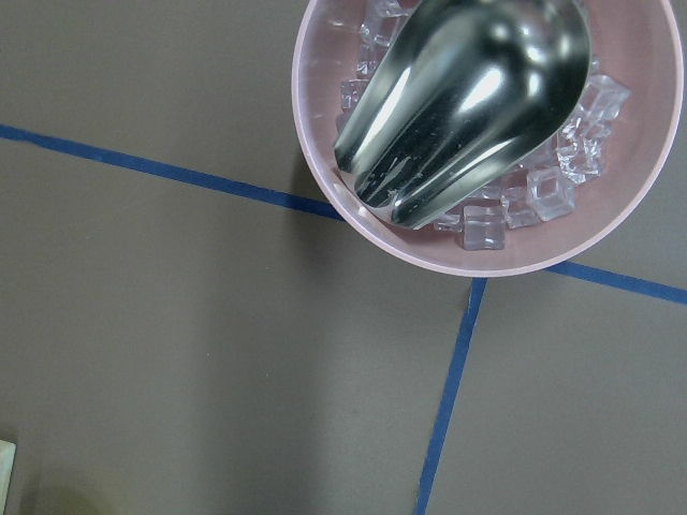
The camera is separated from the surface at (429, 235) by 30.9cm.
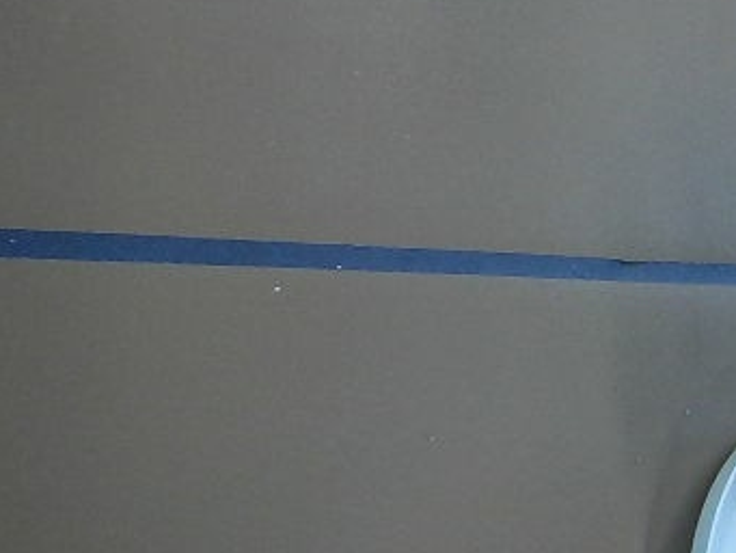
The camera is separated from the surface at (141, 100) by 35.9cm.
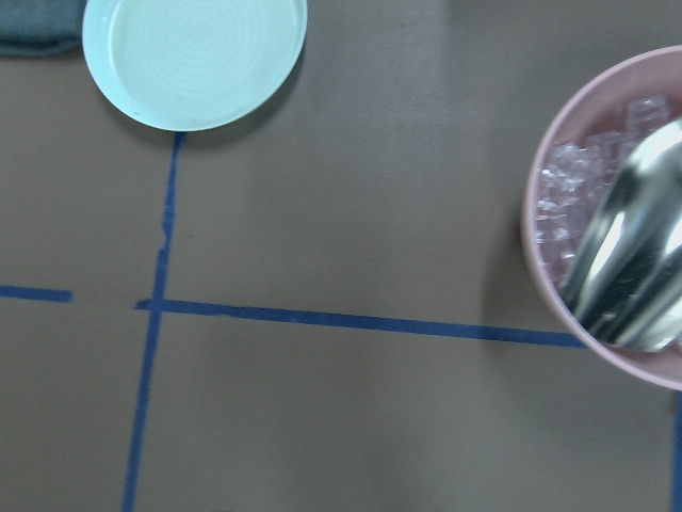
The camera is separated from the surface at (336, 494) by 37.0cm.
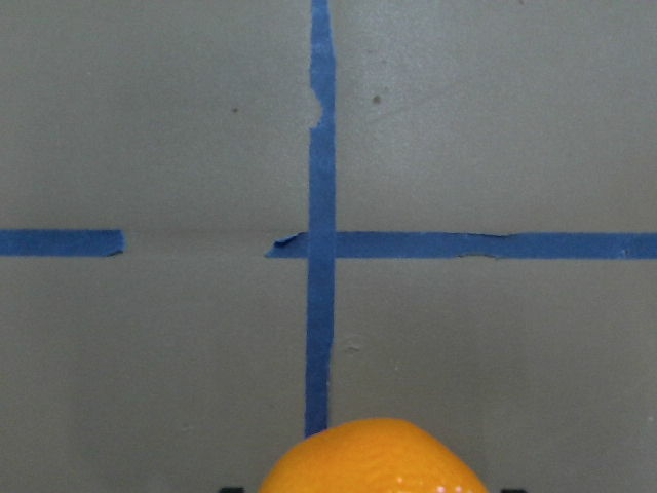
The camera is separated from the surface at (454, 400) by 16.6cm.
